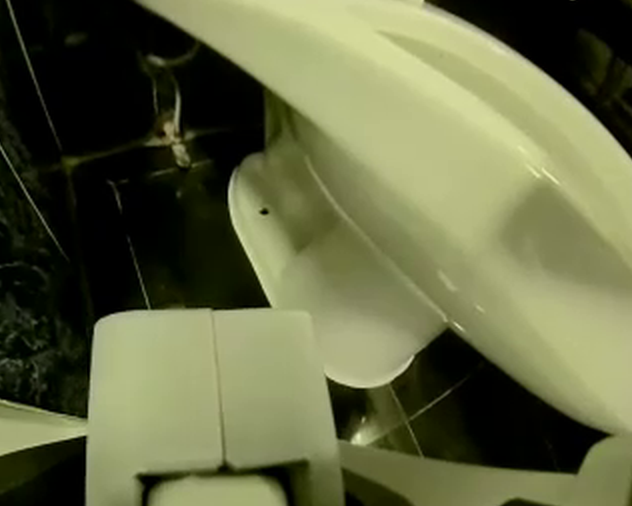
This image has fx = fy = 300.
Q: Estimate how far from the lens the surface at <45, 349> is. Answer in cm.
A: About 16.4 cm.
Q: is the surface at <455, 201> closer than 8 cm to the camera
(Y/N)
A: N.
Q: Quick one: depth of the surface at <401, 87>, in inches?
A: About 5.6 in.
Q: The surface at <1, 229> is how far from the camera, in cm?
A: About 13.8 cm.
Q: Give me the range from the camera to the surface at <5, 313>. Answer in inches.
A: About 4.6 in.
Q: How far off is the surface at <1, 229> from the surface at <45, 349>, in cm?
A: About 10.5 cm.
